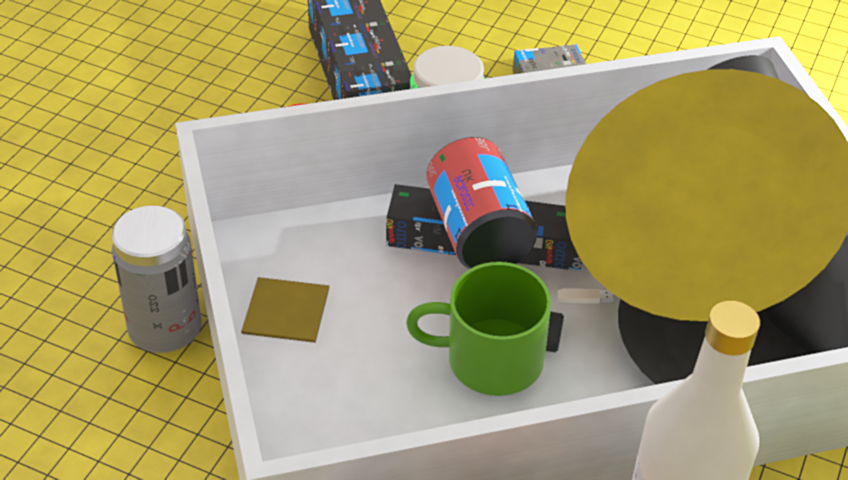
Input: Next: overall length of the can located at (x=480, y=203). In centimeters, please. Leave out the unit.
Output: 12.2
Input: Along whichever side is longest, how long is the jar located at (x=156, y=279)? In centimeters, please. Leave out the unit.
Output: 13.2
Input: From this photo, how wide is the can located at (x=480, y=203)? In centimeters, please. Leave out the unit.
Output: 7.1
Input: distance camera the tile located at (x=285, y=310)
In centimeters, please. Leave out the unit.
Output: 120.3
